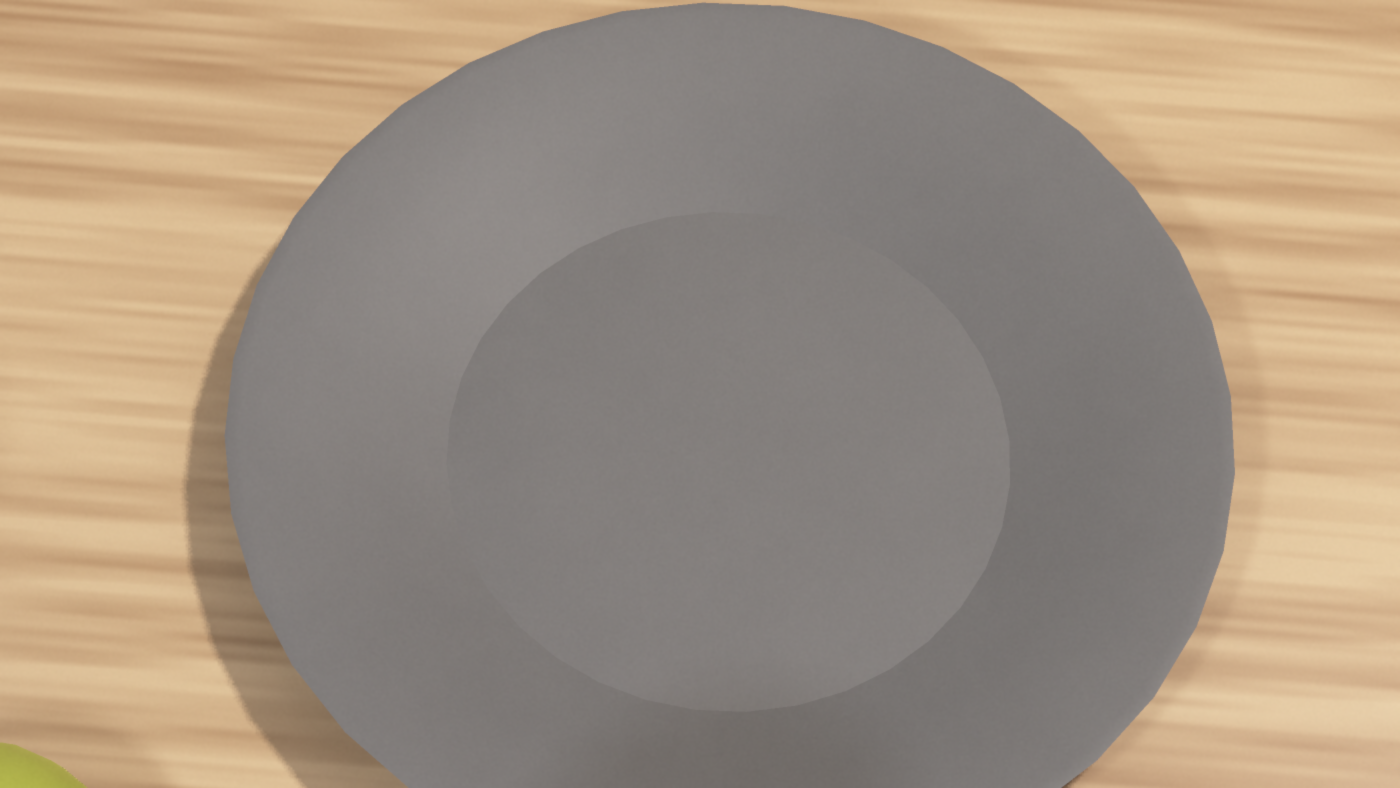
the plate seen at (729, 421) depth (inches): 27.0
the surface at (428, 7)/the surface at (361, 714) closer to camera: surface at (361, 714)
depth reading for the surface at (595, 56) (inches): 28.1
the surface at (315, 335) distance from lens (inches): 26.8
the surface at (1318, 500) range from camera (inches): 27.0
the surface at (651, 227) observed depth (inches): 27.9
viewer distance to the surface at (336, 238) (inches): 27.2
